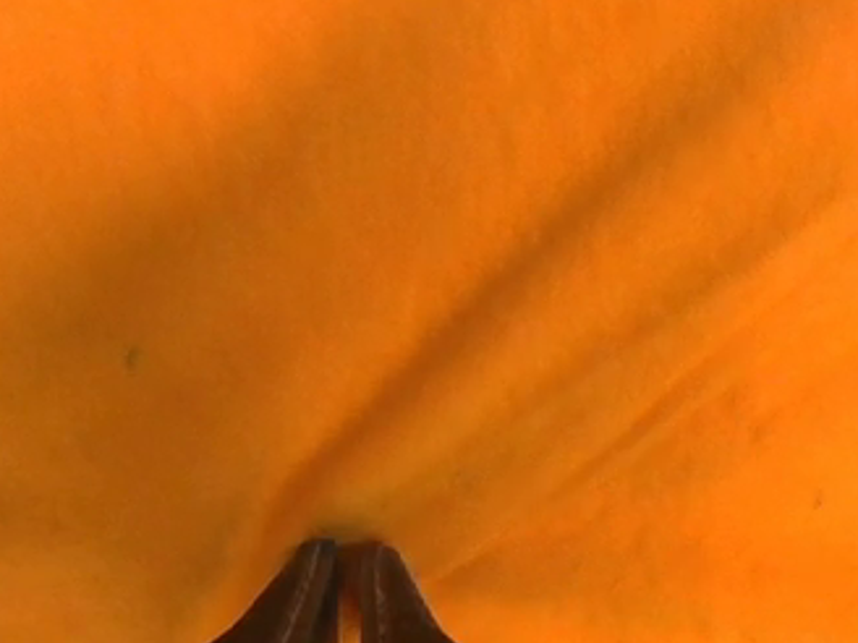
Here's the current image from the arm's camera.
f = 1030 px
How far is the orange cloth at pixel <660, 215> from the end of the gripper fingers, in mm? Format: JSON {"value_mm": 65}
